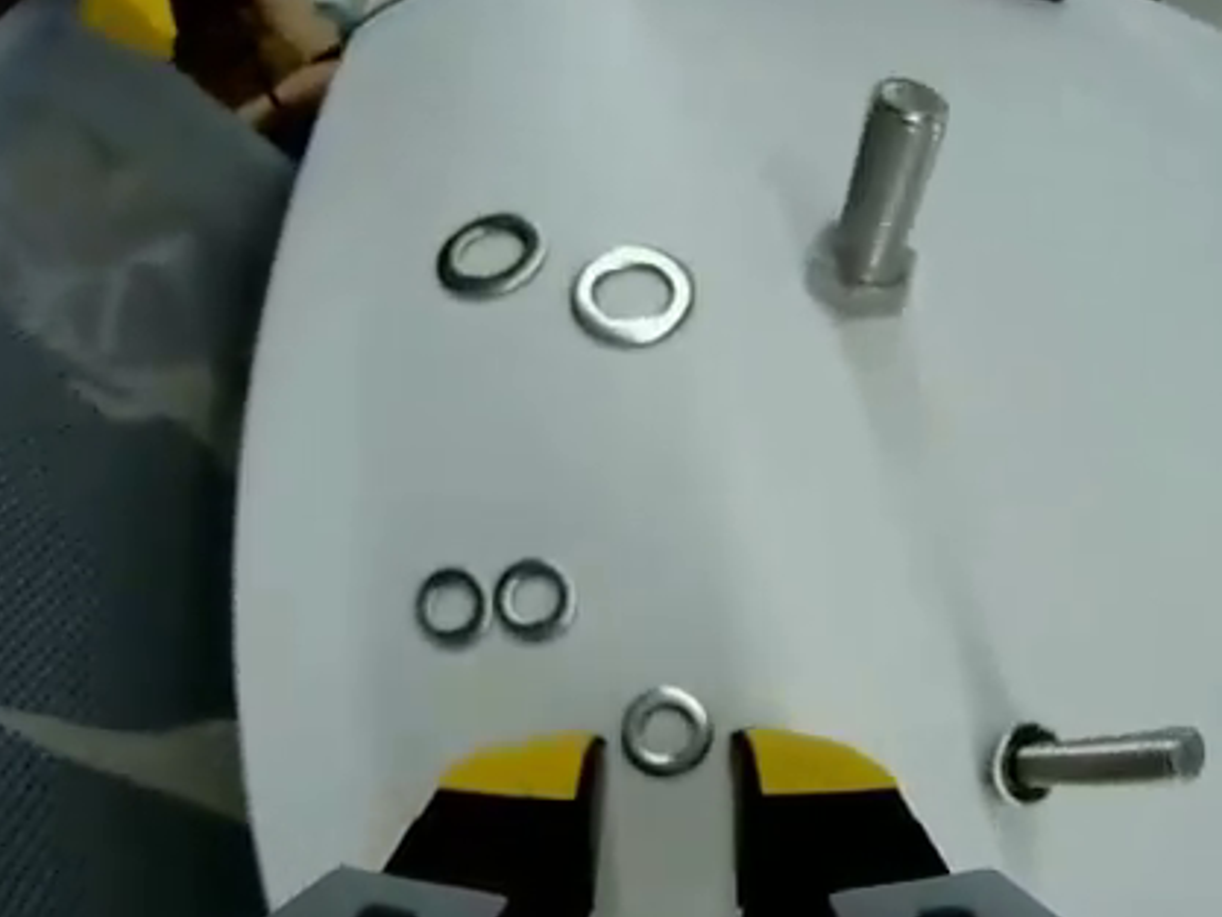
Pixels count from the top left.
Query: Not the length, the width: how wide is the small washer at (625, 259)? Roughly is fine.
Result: It measures about 3 cm.
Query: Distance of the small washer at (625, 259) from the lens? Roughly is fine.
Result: The small washer at (625, 259) sits about 18 cm away.
